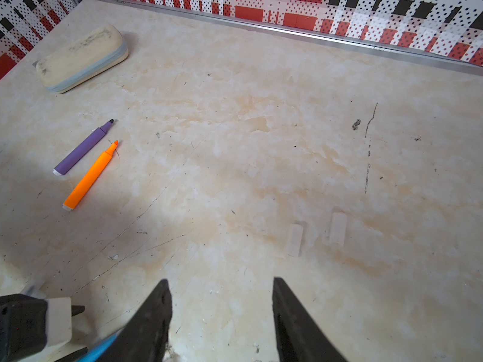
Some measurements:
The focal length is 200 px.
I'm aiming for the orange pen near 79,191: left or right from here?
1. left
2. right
1.

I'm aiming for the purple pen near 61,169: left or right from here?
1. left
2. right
1.

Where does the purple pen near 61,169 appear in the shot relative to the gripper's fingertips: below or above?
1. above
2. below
1.

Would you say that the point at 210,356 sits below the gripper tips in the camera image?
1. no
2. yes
2.

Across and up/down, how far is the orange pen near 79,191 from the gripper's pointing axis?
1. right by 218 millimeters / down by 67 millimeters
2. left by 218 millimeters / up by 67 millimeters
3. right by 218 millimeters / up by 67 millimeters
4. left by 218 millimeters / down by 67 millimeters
4.

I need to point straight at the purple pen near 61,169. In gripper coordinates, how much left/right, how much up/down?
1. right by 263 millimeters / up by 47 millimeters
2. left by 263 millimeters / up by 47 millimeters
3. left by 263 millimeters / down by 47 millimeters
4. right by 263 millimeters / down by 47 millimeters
3.

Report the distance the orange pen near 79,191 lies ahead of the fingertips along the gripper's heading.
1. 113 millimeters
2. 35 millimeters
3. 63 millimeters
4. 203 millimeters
4.

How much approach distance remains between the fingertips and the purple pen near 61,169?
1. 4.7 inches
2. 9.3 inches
2.

